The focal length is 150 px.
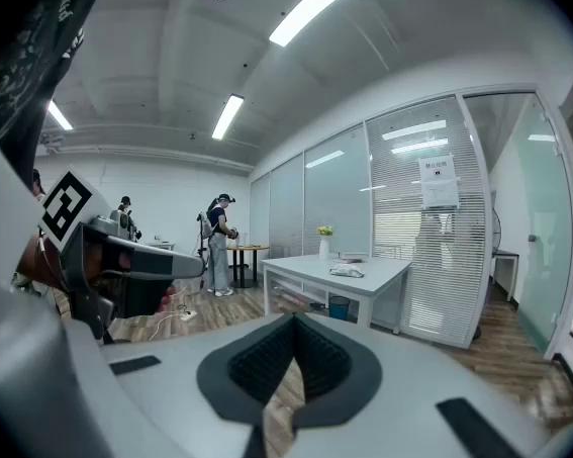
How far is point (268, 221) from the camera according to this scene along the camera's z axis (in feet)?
11.189

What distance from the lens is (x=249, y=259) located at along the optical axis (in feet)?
13.425

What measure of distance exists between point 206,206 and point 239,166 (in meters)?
1.407

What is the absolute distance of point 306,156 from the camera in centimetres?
246.4

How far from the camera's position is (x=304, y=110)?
2556mm

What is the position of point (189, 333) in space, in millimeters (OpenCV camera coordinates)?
(-994, 1026, 1206)

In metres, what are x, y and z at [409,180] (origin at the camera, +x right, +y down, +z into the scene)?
(1.190, -0.494, 1.205)

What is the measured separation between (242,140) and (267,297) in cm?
410.1

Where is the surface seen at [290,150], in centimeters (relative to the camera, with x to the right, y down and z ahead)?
(6.8, -156.2, 285.9)

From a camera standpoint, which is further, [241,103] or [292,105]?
[292,105]

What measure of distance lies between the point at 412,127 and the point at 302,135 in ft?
6.123

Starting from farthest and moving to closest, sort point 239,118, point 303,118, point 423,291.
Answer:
point 239,118 > point 303,118 > point 423,291

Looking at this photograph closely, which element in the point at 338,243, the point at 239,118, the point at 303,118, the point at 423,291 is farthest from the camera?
the point at 239,118

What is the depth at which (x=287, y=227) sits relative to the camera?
2.812 m

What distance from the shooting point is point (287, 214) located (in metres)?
2.829

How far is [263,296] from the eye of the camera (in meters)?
2.296

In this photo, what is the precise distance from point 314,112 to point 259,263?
134.96 inches

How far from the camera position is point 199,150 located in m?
3.526

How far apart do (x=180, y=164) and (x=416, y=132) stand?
473.8 centimetres

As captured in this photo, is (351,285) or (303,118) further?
(303,118)

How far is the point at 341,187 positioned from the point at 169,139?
413.8 cm

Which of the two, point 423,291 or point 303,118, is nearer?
point 423,291

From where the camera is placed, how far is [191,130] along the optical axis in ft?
10.330
